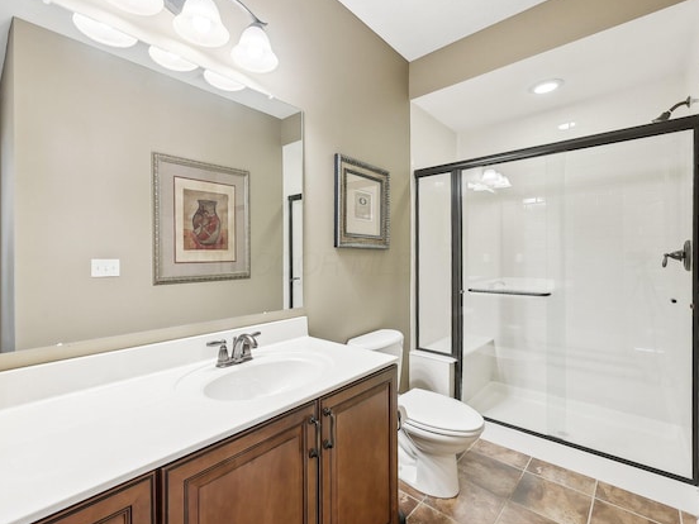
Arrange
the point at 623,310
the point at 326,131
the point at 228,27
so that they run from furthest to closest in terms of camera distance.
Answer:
the point at 623,310
the point at 326,131
the point at 228,27

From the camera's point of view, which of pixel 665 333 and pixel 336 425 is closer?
pixel 336 425

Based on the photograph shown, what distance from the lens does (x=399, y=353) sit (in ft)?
6.72

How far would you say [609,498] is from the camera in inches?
67.6

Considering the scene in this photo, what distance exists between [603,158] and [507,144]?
803 millimetres

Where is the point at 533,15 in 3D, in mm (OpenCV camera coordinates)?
(1057, -1424, 2001)

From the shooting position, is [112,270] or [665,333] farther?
[665,333]

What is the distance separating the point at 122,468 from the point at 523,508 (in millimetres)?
1794

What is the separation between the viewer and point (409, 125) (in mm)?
2497

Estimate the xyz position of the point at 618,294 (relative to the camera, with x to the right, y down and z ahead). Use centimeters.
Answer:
(171, 21, 224)

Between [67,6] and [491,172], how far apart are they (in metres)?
2.36

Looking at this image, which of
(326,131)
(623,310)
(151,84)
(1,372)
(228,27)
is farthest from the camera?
(623,310)

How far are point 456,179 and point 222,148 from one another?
1632mm

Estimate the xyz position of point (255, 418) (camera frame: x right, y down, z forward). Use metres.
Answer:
(-0.24, 0.39, 0.82)

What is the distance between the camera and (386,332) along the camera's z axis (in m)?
2.11

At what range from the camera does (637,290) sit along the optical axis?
85.1 inches

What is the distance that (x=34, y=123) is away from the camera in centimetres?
89

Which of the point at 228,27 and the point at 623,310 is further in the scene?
the point at 623,310

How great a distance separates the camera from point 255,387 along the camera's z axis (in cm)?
127

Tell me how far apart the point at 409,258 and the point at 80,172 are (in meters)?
1.99

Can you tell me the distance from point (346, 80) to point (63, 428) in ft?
6.54

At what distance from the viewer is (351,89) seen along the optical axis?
199 centimetres

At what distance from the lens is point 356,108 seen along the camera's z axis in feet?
6.62
